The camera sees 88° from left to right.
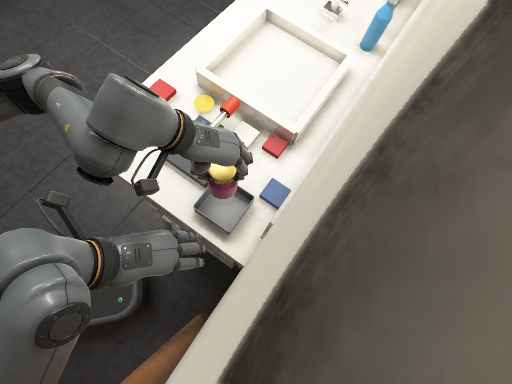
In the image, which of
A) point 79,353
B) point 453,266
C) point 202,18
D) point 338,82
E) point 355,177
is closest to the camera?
point 453,266

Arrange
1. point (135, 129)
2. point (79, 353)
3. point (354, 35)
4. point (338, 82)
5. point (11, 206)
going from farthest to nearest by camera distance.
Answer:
point (11, 206) → point (79, 353) → point (354, 35) → point (338, 82) → point (135, 129)

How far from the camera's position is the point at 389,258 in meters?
0.189

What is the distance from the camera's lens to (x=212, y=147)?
1.348 feet

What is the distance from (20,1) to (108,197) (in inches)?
77.97

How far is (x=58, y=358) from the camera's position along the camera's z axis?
0.795 feet

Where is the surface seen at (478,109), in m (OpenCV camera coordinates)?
(0.175, -0.065, 0.208)

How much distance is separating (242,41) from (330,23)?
0.441m

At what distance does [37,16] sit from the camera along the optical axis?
7.172ft

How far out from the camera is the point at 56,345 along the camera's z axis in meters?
0.234

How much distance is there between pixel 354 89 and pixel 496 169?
1.057 metres

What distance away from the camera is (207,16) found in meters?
2.364

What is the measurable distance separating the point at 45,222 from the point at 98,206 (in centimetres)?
31.5

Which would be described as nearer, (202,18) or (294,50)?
(294,50)

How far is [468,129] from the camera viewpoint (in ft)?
0.663

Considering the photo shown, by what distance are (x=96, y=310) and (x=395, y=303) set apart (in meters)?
1.528

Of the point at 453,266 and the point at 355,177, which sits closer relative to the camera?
the point at 453,266

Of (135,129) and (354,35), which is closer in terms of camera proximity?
(135,129)

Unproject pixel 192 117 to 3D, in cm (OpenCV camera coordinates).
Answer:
(-23.1, -27.2, 96.4)

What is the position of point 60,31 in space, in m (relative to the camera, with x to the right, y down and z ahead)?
(-1.593, -1.308, 2.157)

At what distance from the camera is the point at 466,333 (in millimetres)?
99

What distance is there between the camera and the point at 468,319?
4.01 inches

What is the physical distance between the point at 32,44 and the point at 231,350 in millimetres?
2962
